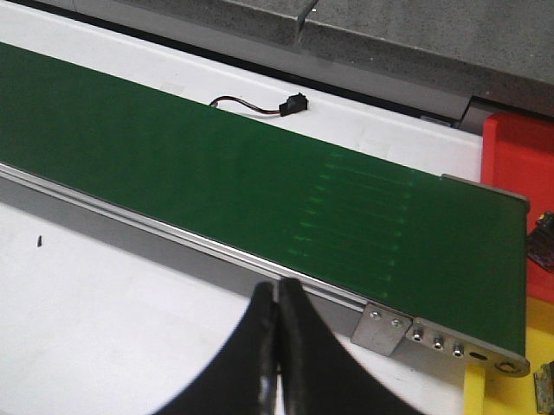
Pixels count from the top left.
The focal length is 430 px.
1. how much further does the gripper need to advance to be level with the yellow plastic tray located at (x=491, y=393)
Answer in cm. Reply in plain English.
The fingertips would draw even with the yellow plastic tray located at (x=491, y=393) after a forward move of 16.7 cm.
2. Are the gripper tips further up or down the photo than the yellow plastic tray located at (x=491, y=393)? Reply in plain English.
The gripper tips are further up in the photo.
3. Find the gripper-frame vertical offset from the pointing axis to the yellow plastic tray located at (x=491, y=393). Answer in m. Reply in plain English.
For the arm to point straight at the yellow plastic tray located at (x=491, y=393), its up/down shift in the gripper's own frame is 0.193 m down.
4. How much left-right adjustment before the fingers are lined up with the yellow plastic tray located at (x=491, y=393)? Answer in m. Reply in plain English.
Measured sideways from the fingers, the position of the yellow plastic tray located at (x=491, y=393) is 0.167 m right.
